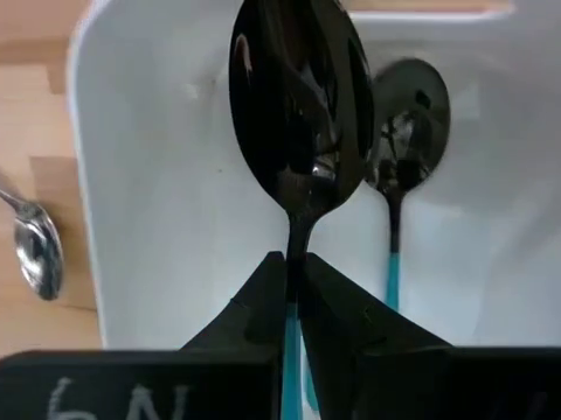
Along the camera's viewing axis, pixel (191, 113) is 16.5 centimetres out.
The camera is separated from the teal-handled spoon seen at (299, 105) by 8.7 centimetres.
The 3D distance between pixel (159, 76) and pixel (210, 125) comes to 3.1 centimetres.
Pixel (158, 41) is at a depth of 15.7 centimetres.
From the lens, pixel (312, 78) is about 8.5 centimetres away.
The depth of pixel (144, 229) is 18.9 centimetres.
